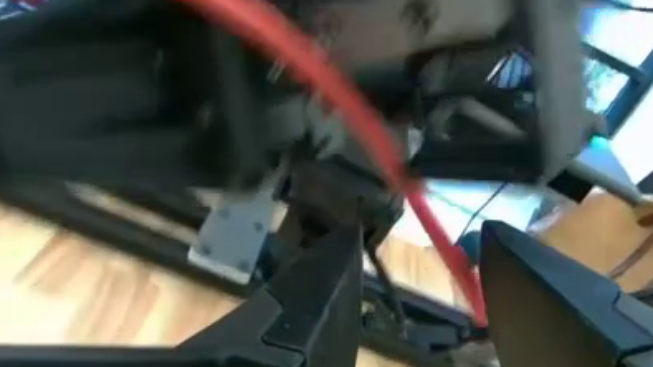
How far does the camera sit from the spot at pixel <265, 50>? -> 10.6 centimeters
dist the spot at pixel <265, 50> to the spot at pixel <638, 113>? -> 338.1 centimeters
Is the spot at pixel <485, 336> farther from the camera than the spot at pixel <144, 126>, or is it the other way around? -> The spot at pixel <485, 336>
